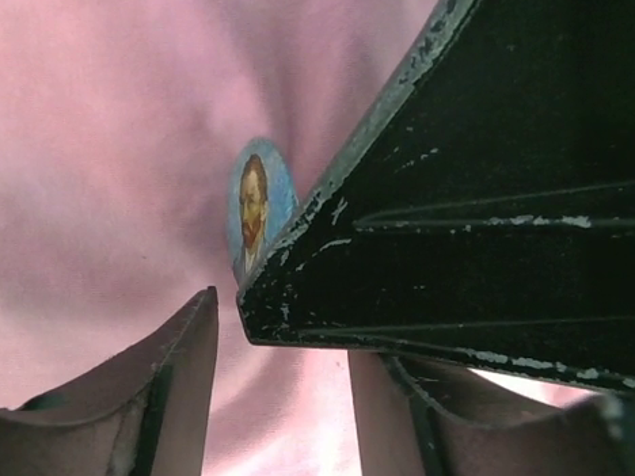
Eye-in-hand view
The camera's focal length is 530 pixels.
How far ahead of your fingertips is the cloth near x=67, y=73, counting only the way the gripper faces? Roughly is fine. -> Around 4 centimeters
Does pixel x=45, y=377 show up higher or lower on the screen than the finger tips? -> Lower
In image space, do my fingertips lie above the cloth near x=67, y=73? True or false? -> False
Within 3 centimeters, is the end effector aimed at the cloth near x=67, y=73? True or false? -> False
